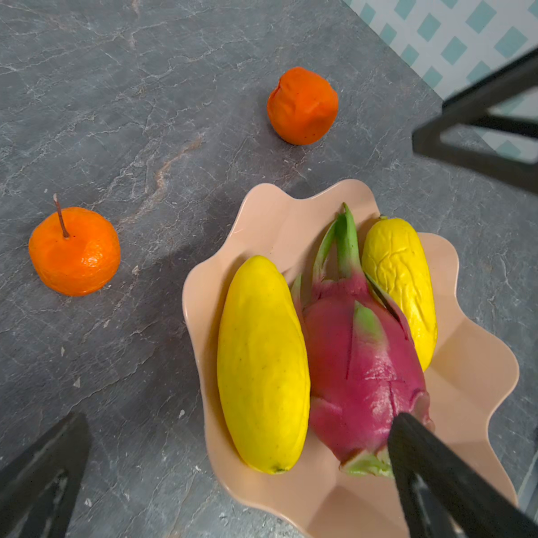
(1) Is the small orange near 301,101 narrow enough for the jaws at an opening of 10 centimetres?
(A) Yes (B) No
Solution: A
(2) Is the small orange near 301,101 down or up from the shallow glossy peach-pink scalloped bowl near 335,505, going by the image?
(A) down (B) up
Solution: B
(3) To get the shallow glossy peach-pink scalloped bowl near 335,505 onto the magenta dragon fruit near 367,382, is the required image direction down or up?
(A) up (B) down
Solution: A
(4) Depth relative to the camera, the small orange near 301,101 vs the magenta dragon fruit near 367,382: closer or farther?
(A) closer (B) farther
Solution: B
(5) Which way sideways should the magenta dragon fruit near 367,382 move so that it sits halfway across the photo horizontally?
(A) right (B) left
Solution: B
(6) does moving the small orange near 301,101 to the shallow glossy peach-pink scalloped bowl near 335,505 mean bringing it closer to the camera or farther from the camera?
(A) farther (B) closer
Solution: B
